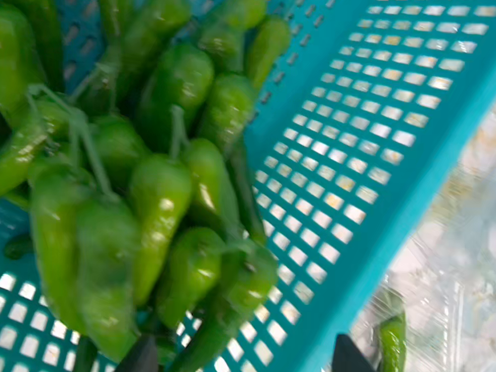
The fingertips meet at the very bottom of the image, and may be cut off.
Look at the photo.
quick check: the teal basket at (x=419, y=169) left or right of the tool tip Right
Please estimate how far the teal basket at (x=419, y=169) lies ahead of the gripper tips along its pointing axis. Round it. Approx. 8cm
